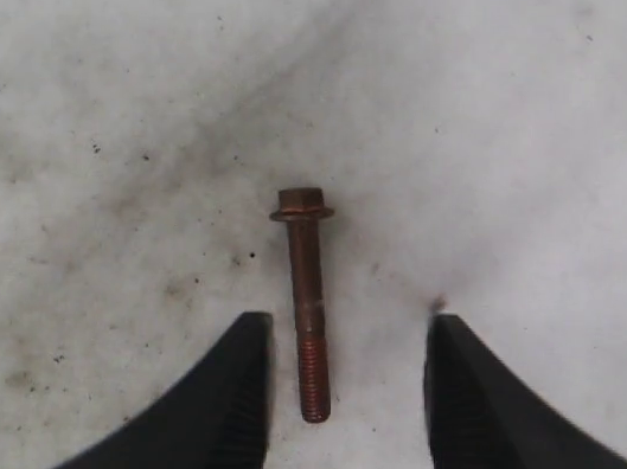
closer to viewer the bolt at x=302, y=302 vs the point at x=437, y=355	the point at x=437, y=355
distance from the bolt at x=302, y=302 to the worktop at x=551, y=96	11.1 cm
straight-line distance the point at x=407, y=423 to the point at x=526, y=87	11.9 cm
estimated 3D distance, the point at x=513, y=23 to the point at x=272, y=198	10.2 cm
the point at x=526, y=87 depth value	19.5 cm
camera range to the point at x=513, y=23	19.3 cm
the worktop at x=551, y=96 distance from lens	19.7 cm
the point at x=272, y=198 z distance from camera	18.1 cm
